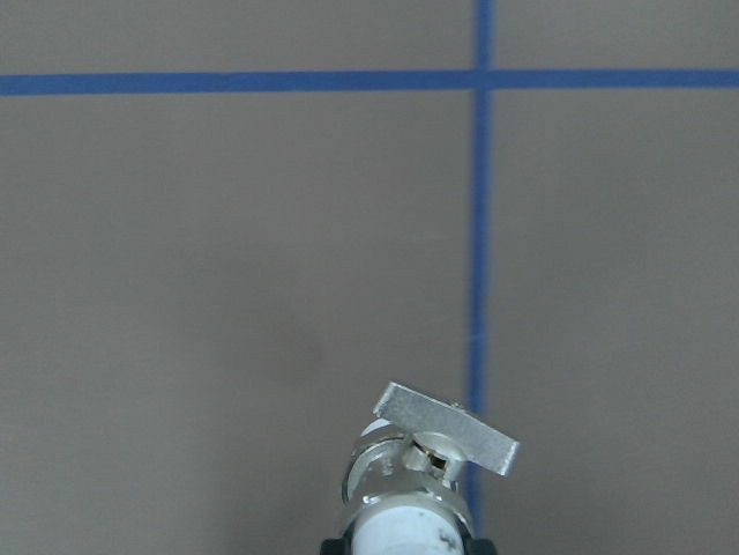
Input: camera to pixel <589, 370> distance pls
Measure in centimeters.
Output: The depth is 30.5 cm.
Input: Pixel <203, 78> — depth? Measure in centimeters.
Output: I'd say 27.2 cm.
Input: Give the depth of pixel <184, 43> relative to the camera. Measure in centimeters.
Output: The depth is 27.0 cm.
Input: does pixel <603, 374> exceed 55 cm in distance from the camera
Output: No
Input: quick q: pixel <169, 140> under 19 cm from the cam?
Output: No
